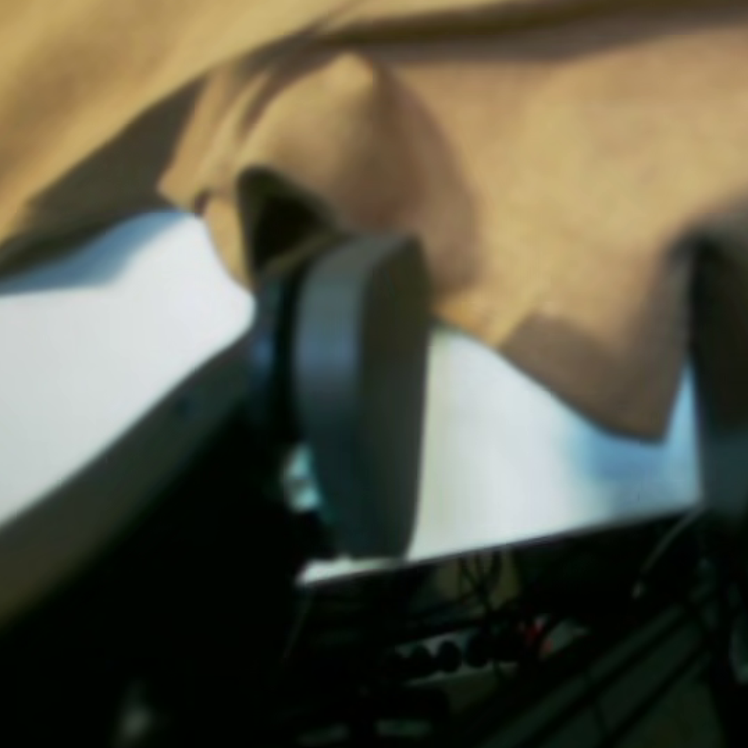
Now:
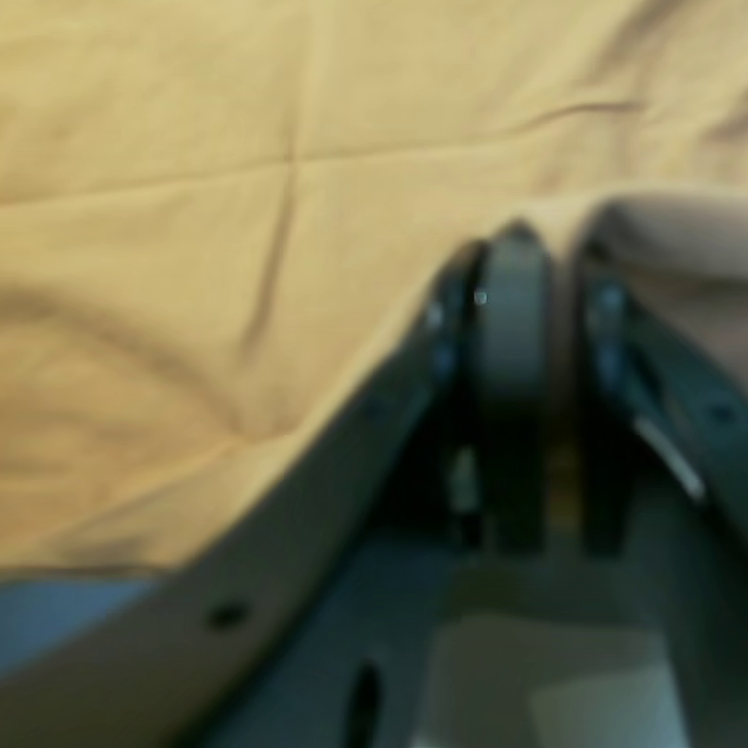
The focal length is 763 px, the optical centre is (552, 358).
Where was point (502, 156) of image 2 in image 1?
out of view
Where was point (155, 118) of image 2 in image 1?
out of view
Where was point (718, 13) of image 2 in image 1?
out of view
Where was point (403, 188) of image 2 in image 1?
out of view
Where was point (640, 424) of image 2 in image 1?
on the gripper
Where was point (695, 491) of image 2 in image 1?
on the gripper
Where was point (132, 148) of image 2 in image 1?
out of view
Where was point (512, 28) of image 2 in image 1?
out of view
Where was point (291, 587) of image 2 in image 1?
on the gripper
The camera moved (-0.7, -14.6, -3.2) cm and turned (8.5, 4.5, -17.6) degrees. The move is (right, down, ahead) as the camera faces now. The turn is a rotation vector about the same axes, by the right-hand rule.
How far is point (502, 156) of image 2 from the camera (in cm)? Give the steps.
In image 1: out of view, so can't triangulate
Estimated depth ≈ 24.0 cm
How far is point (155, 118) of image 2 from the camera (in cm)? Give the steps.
In image 1: out of view, so can't triangulate
Estimated depth ≈ 30.1 cm
